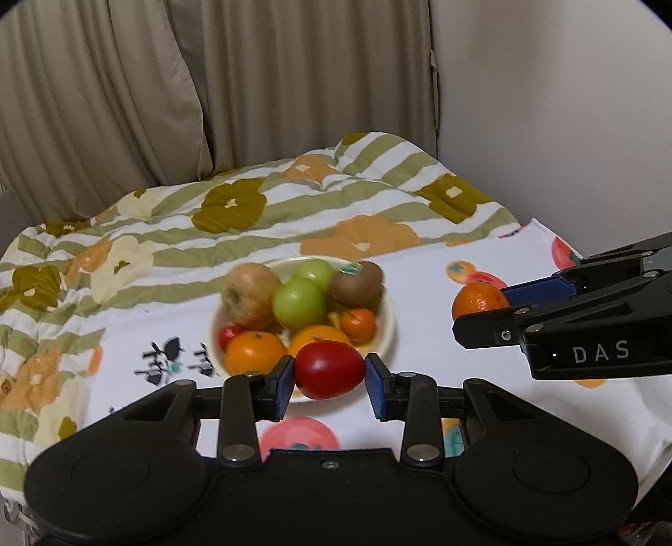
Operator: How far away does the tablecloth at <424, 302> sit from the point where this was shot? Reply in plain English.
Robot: The distance from the camera to the tablecloth at <424, 302> is 0.371 m.
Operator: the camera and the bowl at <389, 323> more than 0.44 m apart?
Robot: No
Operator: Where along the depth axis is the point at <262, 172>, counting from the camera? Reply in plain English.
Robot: From the lens, the point at <262, 172> is about 1.178 m away.
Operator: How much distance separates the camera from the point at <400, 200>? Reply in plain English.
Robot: From the viewpoint of this photo, the point at <400, 200> is 0.844 m away.
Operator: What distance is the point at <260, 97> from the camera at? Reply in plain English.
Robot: Measured from the camera, the point at <260, 97> is 1.094 m away.
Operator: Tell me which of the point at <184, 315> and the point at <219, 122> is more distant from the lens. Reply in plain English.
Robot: Comparing the point at <219, 122> and the point at <184, 315>, the more distant object is the point at <219, 122>.
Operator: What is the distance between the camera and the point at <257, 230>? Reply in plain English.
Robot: The z-distance from the camera to the point at <257, 230> is 0.875 m.
